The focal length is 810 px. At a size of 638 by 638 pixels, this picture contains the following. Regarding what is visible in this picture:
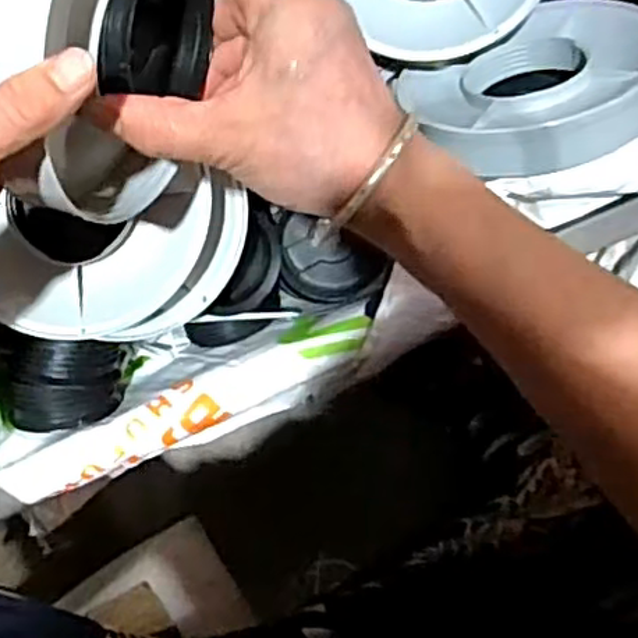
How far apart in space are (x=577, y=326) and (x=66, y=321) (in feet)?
0.868

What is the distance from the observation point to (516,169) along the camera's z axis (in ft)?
1.642

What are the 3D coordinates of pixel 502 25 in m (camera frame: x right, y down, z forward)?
(0.114, -0.191, 0.539)

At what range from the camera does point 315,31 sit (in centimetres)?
28.6

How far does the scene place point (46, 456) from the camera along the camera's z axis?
1.629ft

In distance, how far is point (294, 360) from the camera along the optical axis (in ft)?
1.741

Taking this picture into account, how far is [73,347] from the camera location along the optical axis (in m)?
0.502

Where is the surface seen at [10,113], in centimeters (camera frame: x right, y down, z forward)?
(-9.6, -6.4, 23.4)

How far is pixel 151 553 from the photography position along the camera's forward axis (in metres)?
0.567

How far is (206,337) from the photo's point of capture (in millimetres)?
605

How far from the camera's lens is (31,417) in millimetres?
510

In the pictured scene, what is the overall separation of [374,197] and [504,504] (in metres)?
0.213

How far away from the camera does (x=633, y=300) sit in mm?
314

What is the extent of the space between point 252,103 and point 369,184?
5.1 cm

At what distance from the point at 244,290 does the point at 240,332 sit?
0.124 ft

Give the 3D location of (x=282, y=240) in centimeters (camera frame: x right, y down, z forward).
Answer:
(-2.9, -5.7, 57.9)
